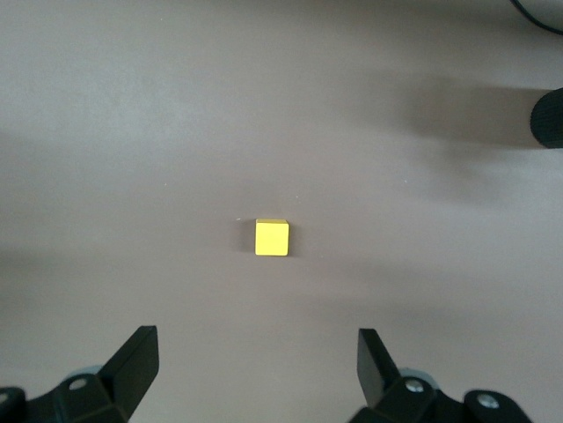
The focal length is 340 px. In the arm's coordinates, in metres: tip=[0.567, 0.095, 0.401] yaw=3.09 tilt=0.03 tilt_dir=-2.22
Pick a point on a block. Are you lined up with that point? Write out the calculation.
Block: at (271, 239)
Where the gripper would land: (269, 231)
Gap right in the image ~ 0.003 m
Gap up in the image ~ -0.012 m
Image right, in the arm's axes = (cos(yaw), sin(yaw)) = (cos(3.09), sin(3.09)) = (-0.999, 0.052)
Image up, in the arm's axes = (-sin(yaw), cos(yaw)) = (-0.052, -0.999)
Move = gap right * image right + gap up * image up = 0.003 * (-0.999, 0.052) + (-0.012) * (-0.052, -0.999) = (-0.002, 0.012) m
New position = tip + move = (0.567, 0.095) + (-0.002, 0.012) = (0.565, 0.107) m
Length of the move = sqrt((-0.002)**2 + 0.012**2) = 0.012 m
Lined up (within 0.02 m)? 0.012 < 0.02, so yes
